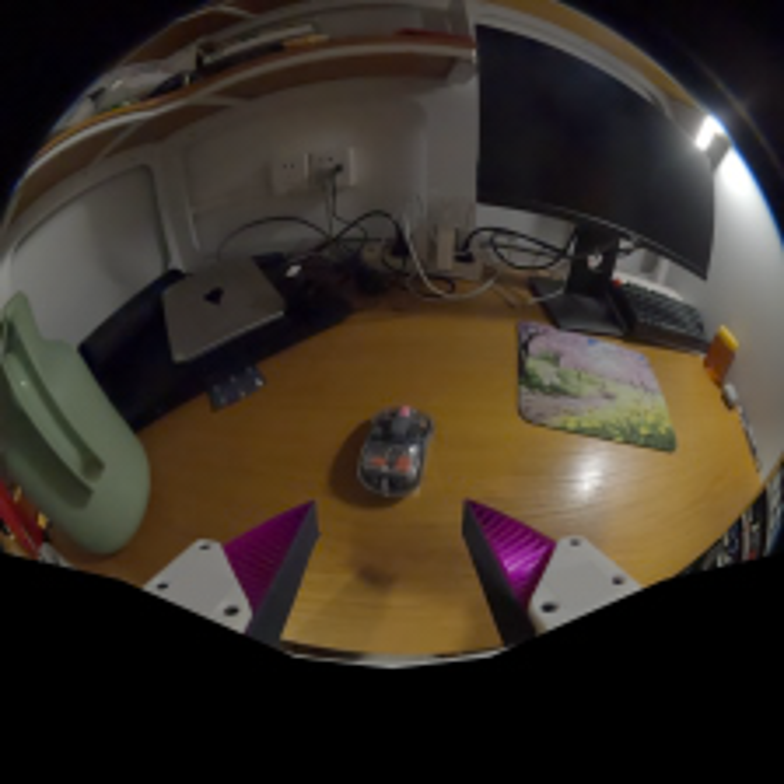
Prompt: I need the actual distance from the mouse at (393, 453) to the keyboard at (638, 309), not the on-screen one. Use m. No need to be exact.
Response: About 0.52 metres.

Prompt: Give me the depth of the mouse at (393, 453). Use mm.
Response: About 261 millimetres.

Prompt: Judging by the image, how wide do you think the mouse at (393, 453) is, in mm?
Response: About 52 millimetres.

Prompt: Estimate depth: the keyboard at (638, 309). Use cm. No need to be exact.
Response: About 41 centimetres.

